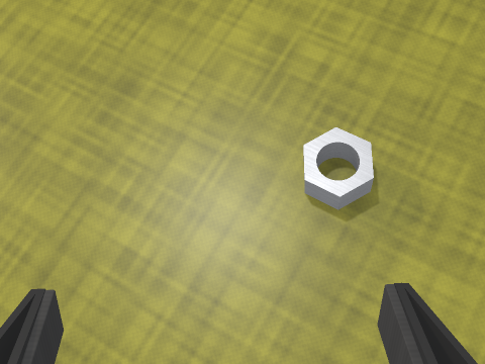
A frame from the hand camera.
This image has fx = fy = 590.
Say how far the tool tip is from the nut. (Unit: centimeters) Format: JSON
Answer:
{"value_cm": 16.2}
